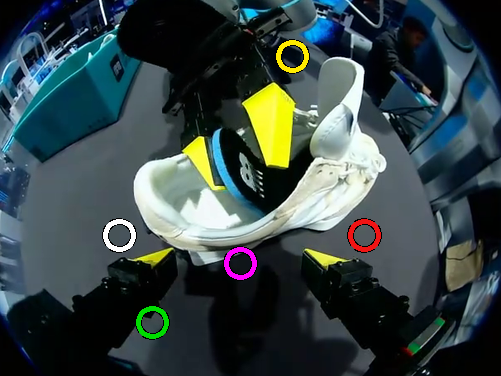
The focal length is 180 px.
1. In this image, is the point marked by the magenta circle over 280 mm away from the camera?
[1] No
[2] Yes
1
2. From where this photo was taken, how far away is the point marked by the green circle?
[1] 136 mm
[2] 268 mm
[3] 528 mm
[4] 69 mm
1
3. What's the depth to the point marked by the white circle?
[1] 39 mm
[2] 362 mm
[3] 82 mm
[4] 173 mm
4
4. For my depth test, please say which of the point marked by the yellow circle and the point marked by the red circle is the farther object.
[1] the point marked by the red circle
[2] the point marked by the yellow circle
2
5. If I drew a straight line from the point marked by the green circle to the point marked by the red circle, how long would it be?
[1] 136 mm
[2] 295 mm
2
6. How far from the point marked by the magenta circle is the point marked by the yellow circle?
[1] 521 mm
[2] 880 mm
1
